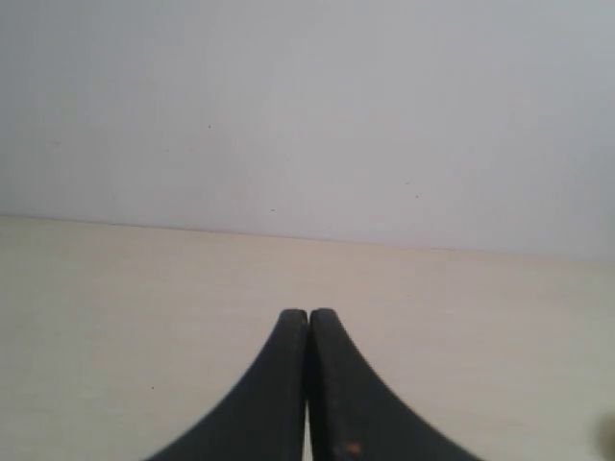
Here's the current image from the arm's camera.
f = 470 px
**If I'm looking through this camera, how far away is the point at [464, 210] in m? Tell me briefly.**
From where the picture was taken, the point at [464, 210] is about 0.684 m away.

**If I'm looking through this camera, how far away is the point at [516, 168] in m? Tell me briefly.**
From where the picture was taken, the point at [516, 168] is about 0.650 m away.

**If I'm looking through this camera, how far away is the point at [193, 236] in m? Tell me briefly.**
From where the picture was taken, the point at [193, 236] is about 0.706 m away.

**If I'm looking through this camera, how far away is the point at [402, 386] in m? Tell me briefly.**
From where the picture was taken, the point at [402, 386] is about 0.432 m away.

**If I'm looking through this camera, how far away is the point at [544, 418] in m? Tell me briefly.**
From where the picture was taken, the point at [544, 418] is about 0.406 m away.

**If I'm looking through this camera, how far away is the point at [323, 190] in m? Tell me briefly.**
From where the picture was taken, the point at [323, 190] is about 0.689 m away.

